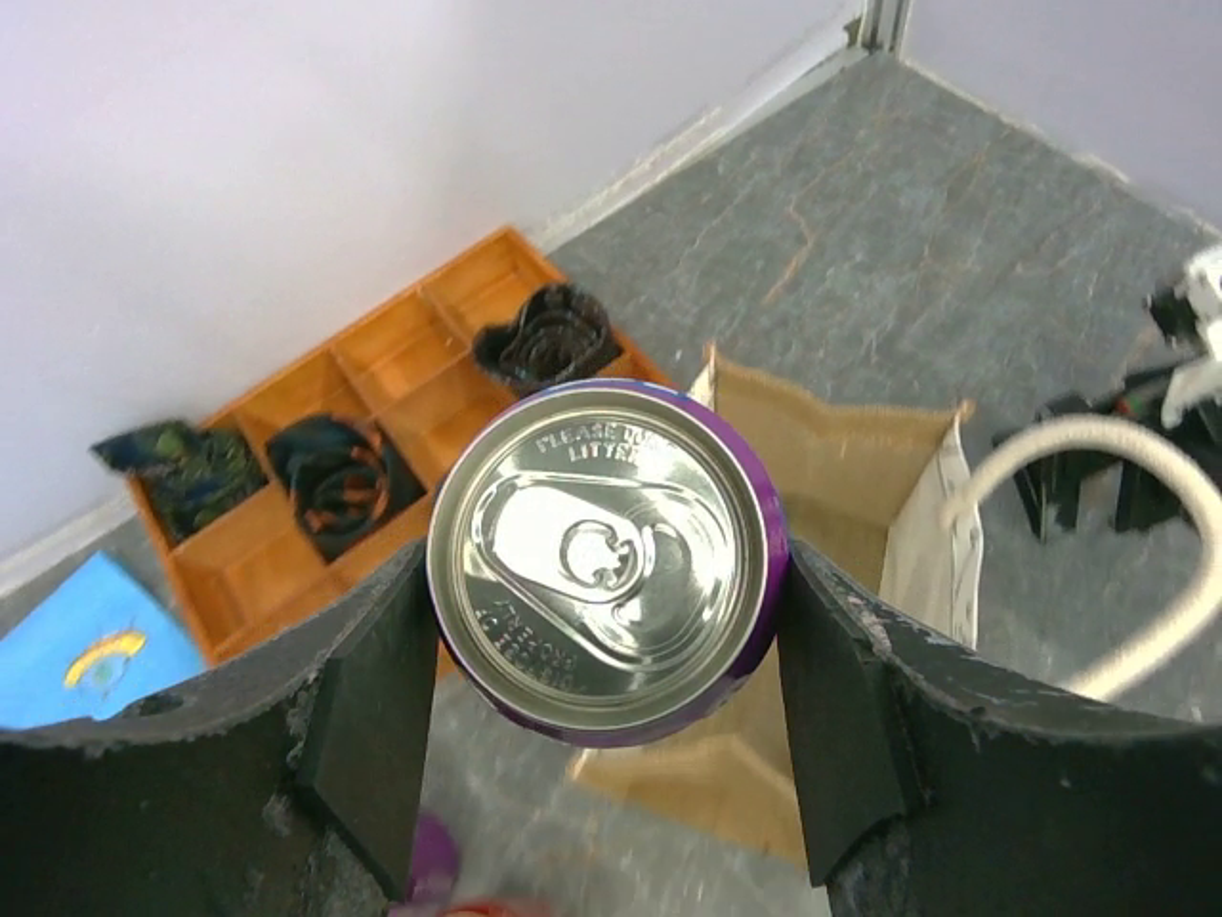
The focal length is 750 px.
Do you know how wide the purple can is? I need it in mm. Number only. 57
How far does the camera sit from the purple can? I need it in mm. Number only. 117
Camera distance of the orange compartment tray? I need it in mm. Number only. 528
